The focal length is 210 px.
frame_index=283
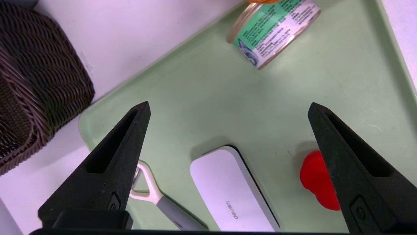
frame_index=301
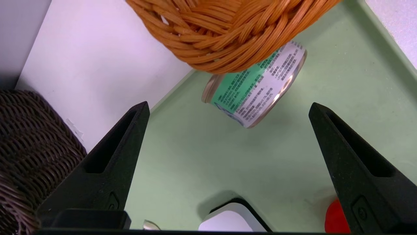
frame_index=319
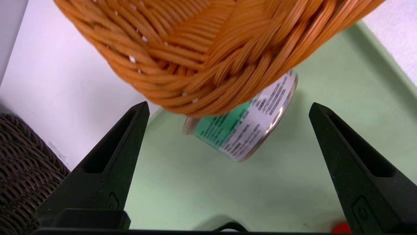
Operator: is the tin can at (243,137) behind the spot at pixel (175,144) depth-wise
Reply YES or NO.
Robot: NO
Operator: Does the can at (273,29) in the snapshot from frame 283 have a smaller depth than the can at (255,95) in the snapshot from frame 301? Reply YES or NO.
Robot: NO
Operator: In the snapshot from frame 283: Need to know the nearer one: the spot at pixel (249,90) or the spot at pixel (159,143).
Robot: the spot at pixel (249,90)
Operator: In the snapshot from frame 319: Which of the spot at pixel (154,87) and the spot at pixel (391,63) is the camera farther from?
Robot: the spot at pixel (391,63)
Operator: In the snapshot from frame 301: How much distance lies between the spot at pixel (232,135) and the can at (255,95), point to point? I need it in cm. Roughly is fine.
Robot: ~9 cm
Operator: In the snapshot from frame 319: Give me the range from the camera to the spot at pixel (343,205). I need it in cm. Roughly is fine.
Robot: ~9 cm
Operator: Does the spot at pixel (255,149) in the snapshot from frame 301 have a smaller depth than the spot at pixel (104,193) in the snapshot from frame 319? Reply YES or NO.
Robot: NO
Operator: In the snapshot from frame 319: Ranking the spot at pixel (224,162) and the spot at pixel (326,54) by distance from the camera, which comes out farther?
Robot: the spot at pixel (224,162)
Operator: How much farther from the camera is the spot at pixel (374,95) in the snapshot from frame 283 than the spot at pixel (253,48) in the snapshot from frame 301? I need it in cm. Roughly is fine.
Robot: 10 cm
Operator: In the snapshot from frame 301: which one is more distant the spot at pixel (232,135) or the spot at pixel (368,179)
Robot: the spot at pixel (232,135)
